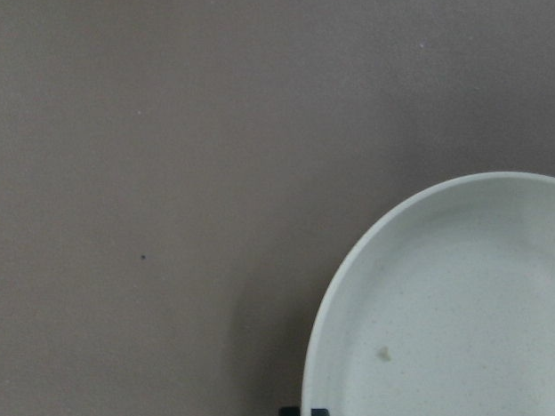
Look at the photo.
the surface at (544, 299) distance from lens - 19.4 cm.
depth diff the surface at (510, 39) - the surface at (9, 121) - 5.5 cm.
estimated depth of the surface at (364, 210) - 19.1 cm.
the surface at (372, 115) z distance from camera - 20.2 cm.
